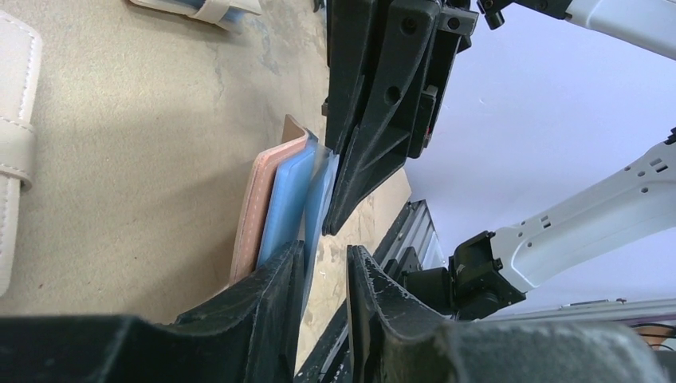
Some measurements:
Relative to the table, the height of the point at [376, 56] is 13.1cm.
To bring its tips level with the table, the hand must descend 10.0cm.
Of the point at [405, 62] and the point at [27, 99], the point at [405, 62] is higher.
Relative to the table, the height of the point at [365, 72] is 12.4cm.
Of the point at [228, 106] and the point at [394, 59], the point at [394, 59] is higher.
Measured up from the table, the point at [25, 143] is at 2.7cm.
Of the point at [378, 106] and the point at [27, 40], the point at [378, 106] is higher.
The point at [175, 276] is 0.0cm above the table.
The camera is 17.6cm above the table.
